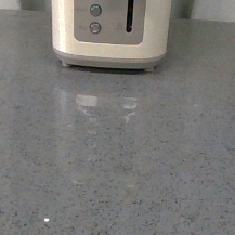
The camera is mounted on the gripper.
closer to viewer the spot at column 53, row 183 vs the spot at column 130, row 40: The spot at column 53, row 183.
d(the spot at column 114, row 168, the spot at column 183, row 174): 0.06 m.
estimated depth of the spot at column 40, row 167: 0.38 m.
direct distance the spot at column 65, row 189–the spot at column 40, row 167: 0.04 m.
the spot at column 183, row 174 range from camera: 0.38 m.
